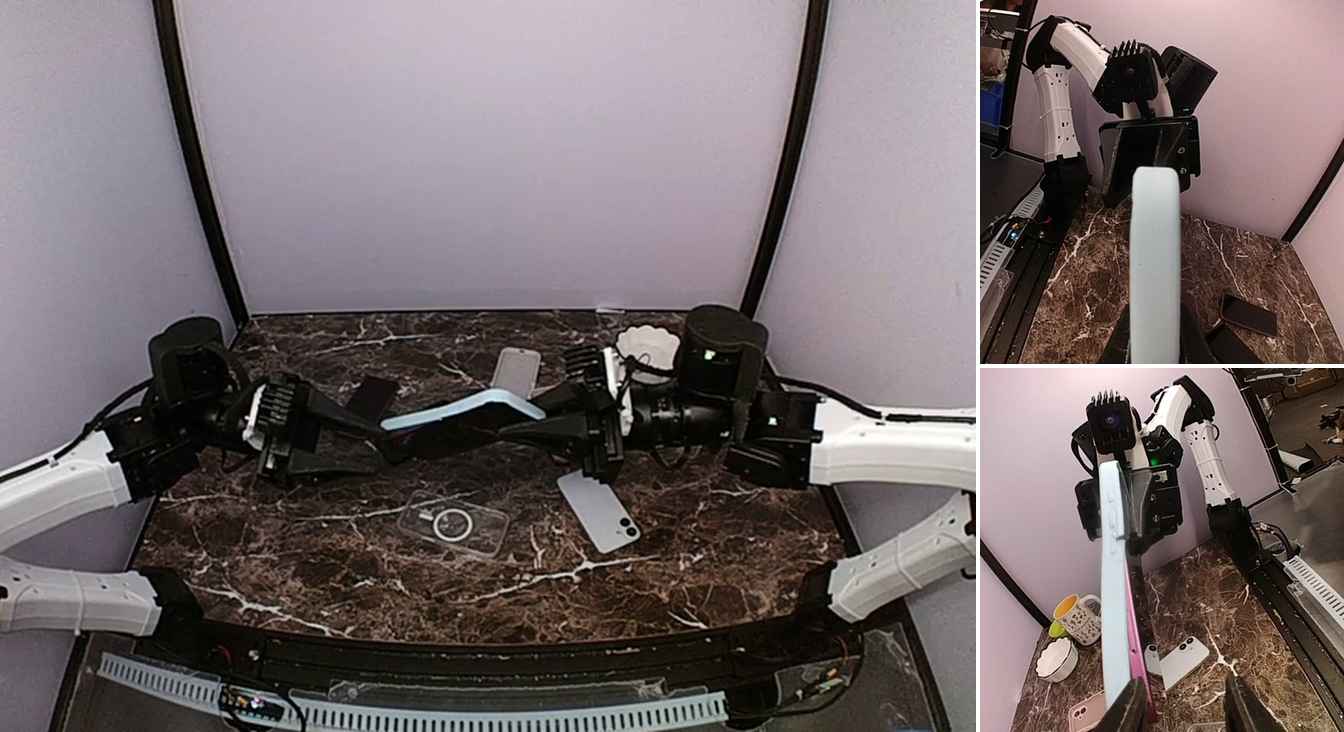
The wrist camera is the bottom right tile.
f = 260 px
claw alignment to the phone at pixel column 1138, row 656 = left by 0.020 m, up by 0.006 m
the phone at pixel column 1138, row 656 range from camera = 0.101 m
